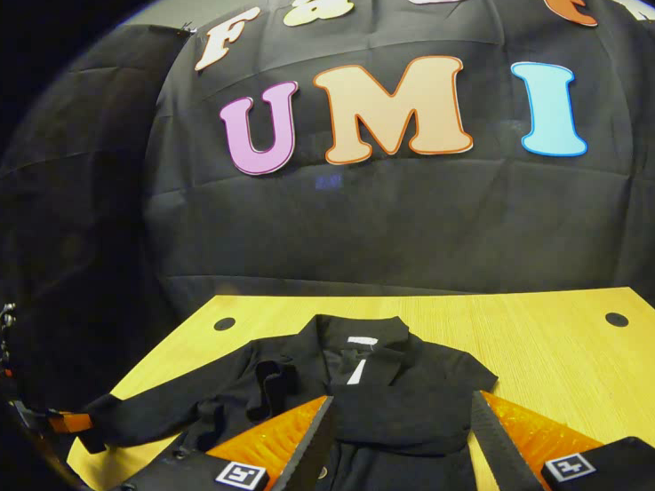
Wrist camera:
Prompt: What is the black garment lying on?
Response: A yellow wooden table

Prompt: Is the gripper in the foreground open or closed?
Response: The gripper is open, with a gap between its two fingers.

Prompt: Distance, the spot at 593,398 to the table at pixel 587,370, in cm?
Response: 6 cm

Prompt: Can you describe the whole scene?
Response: A dark jacket or shirt is spread out on a light yellow wooden tabletop, with two orange and black gripper fingers in front of it. Behind the table hangs a black cloth backdrop decorated with large colorful letters. Another orange and black device is partly visible at the left, near one of the garment's sleeves.

